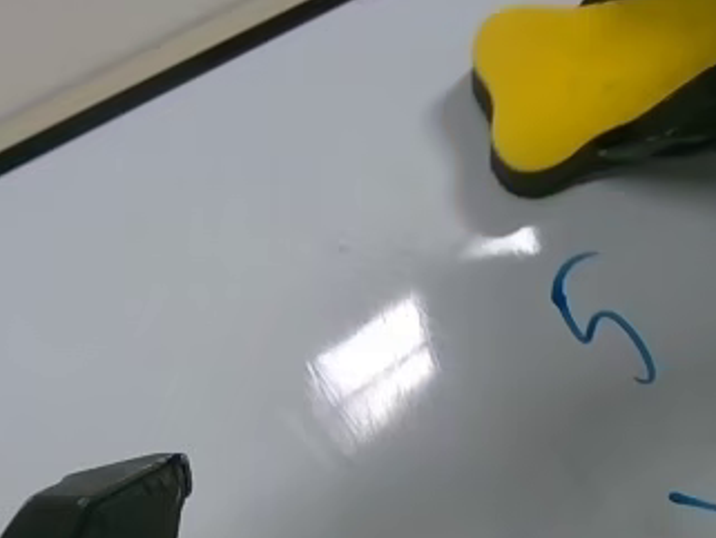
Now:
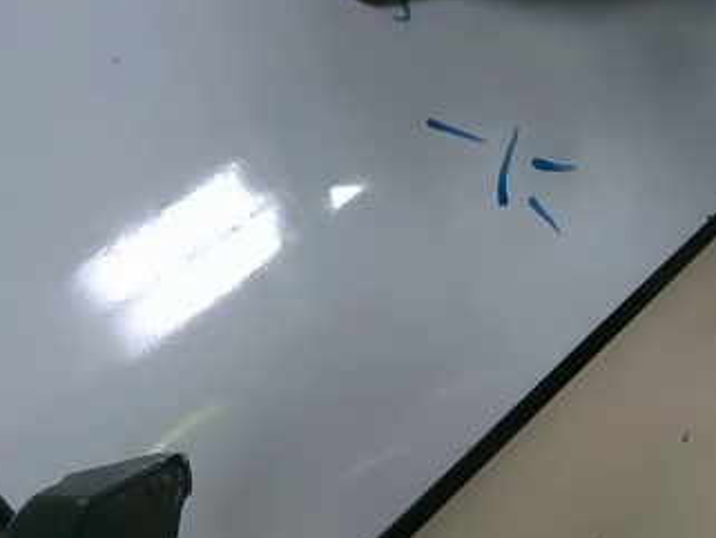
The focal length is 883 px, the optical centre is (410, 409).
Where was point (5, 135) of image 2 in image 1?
[235, 518]
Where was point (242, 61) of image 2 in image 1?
[459, 422]
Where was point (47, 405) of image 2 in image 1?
out of view
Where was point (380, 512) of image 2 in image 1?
out of view
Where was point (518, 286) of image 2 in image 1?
out of view
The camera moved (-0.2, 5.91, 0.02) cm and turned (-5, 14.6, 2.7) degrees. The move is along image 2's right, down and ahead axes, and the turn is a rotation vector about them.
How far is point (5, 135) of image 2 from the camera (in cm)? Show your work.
Match in image 1: (235, 518)
Lens distortion: small
Without the rotation = (235, 518) rotated by (5, -14.6, -2.7) degrees = (-10, 461)
Parallax in y = 461 - 135 = 326 px
Pixels from centre = 461 - 409 = 52 px
Depth = (focal length · move down - pixels from centre · move ahead) / parallax = (883 · 5.91 - 52 · 0.02) / 326 = (5218.53 - 1.04) / 326 = 5217.49 / 326 = 16.0 cm
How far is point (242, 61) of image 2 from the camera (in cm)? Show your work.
Match in image 1: (459, 422)
Lens distortion: small
Without the rotation = (459, 422) rotated by (5, -14.6, -2.7) degrees = (230, 347)
Parallax in y = 347 - 61 = 286 px
Pixels from centre = 347 - 409 = -62 px
Depth = (focal length · move down - pixels from centre · move ahead) / parallax = (883 · 5.91 - (-62) · 0.02) / 286 = (5218.53 - (-1.24)) / 286 = 5219.77 / 286 = 18.3 cm
